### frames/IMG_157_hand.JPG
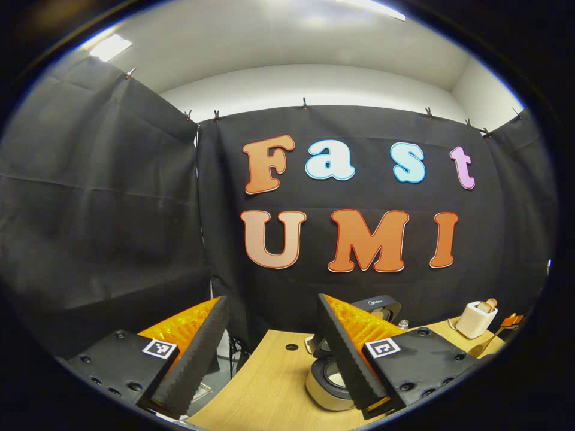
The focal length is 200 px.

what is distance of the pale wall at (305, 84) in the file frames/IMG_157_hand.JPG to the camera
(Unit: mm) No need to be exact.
973 mm
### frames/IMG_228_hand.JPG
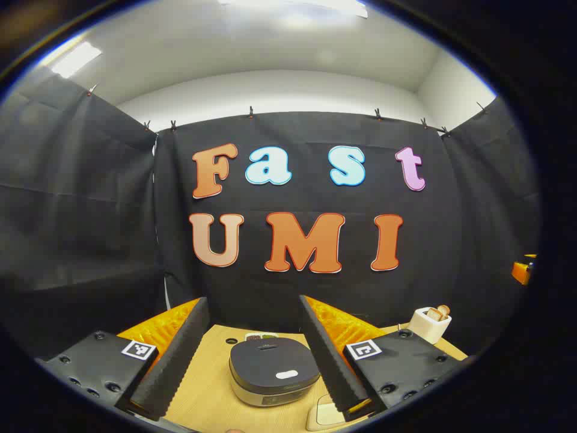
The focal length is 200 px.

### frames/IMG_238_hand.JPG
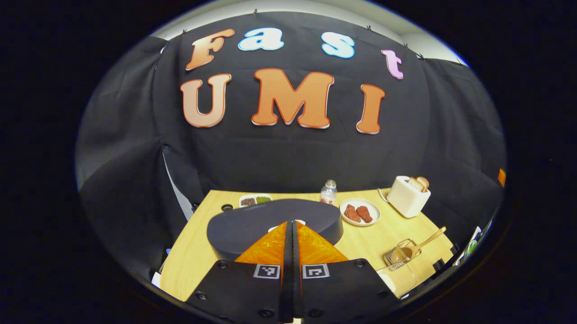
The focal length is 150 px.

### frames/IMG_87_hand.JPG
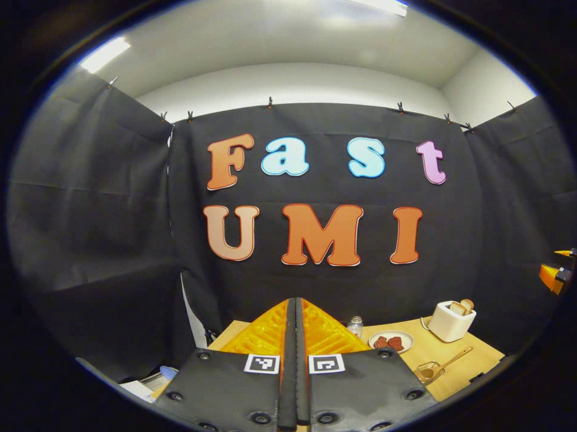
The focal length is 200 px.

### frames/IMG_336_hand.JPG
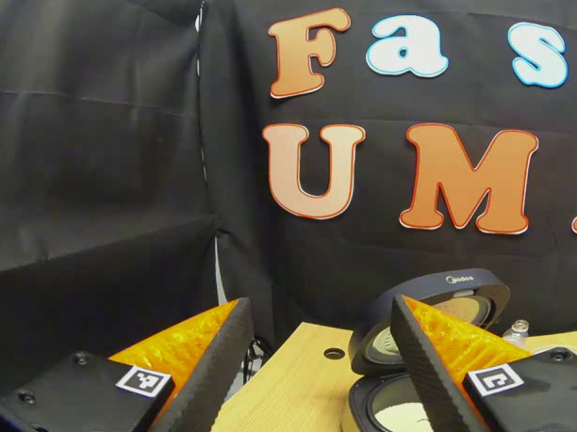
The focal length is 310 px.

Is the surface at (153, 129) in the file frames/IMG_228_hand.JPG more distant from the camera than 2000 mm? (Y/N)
N
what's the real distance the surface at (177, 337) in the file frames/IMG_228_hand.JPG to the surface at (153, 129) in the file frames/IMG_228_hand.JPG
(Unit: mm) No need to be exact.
1549 mm
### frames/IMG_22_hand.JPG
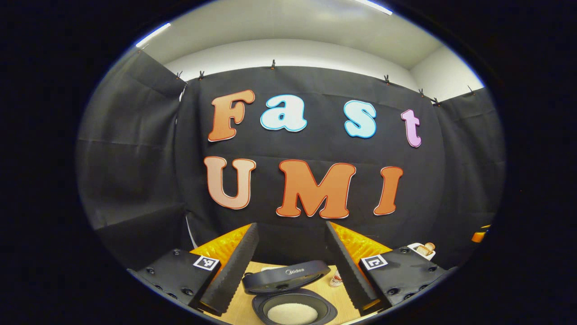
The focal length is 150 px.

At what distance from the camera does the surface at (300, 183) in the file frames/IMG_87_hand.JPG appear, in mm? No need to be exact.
875 mm
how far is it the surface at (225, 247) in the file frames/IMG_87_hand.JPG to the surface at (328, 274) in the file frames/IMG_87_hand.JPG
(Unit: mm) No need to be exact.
542 mm
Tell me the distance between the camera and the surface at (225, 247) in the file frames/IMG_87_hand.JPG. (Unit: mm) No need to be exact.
952 mm
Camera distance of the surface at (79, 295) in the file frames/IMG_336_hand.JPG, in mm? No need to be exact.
570 mm
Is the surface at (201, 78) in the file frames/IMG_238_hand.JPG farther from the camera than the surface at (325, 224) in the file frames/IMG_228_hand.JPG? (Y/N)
N
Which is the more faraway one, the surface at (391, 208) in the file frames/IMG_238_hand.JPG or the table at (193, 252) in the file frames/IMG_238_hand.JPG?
The surface at (391, 208) in the file frames/IMG_238_hand.JPG
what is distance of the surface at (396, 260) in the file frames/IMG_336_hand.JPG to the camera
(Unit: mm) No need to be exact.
814 mm
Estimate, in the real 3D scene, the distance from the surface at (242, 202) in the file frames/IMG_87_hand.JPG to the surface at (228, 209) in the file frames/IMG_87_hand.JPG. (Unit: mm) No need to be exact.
93 mm
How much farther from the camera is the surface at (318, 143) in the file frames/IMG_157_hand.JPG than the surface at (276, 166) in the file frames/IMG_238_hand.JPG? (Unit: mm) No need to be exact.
146 mm
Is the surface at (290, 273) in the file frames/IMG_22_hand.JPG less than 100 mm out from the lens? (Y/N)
N
